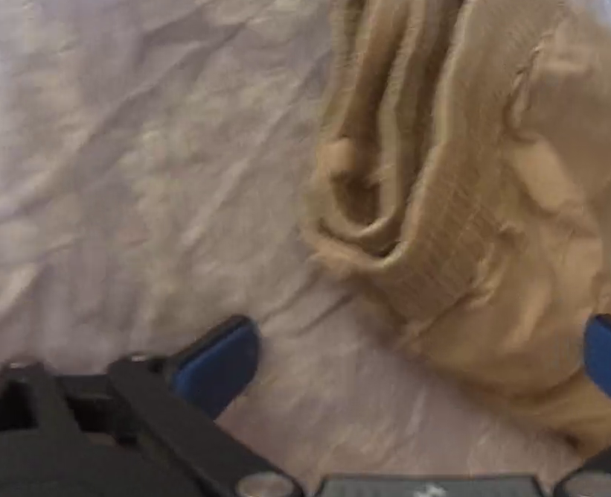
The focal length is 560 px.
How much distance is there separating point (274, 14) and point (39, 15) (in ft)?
0.273

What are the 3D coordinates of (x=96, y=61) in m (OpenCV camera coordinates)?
(-0.056, -0.045, 0.130)

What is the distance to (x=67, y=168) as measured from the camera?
12.4 centimetres

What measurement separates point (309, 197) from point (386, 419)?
0.281ft

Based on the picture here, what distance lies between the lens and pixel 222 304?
0.153 m

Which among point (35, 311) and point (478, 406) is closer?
point (35, 311)

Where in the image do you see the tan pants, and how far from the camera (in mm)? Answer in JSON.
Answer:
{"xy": [475, 158], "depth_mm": 138}

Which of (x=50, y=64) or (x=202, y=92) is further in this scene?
(x=202, y=92)

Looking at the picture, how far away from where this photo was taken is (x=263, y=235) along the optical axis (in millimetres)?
166

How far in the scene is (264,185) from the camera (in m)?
0.168

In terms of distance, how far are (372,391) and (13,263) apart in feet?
0.421

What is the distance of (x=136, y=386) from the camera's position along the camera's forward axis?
92 millimetres

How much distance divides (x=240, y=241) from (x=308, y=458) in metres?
0.071

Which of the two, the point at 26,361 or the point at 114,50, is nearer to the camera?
the point at 26,361

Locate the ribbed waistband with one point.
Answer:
[452, 39]

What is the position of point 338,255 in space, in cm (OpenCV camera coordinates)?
(0.9, 0.2, 16.1)

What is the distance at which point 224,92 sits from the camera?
159 mm

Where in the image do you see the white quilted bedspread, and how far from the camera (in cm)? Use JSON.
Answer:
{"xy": [80, 16], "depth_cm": 12.6}

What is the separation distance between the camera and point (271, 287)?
0.545 ft

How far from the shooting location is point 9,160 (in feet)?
0.371
